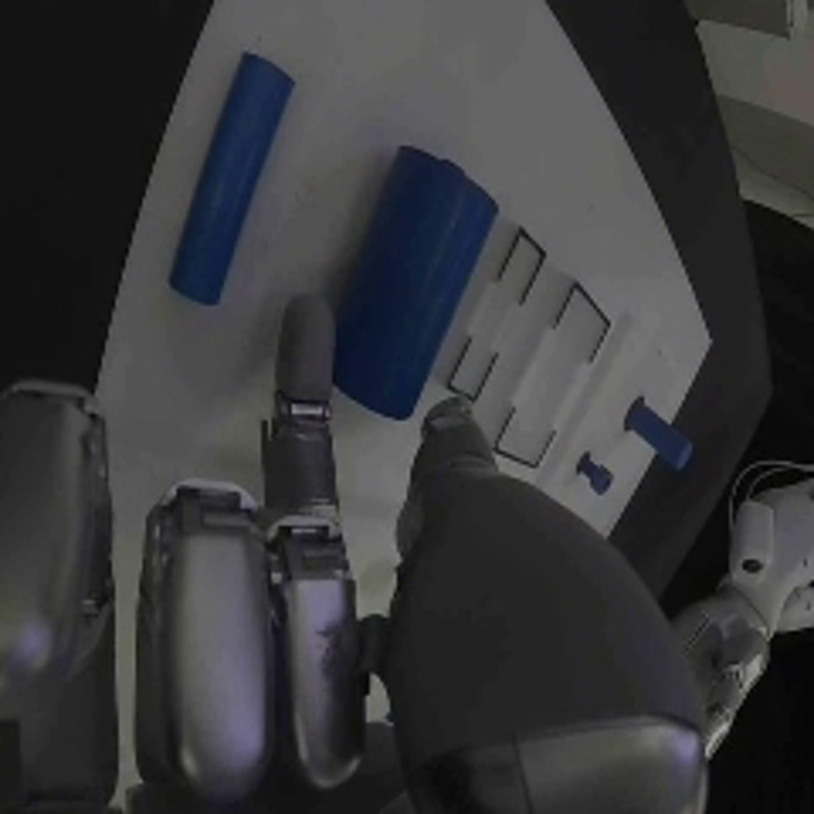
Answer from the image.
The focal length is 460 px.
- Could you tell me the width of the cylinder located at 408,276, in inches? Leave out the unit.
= 1.2
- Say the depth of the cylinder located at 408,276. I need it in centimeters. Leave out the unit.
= 12.0
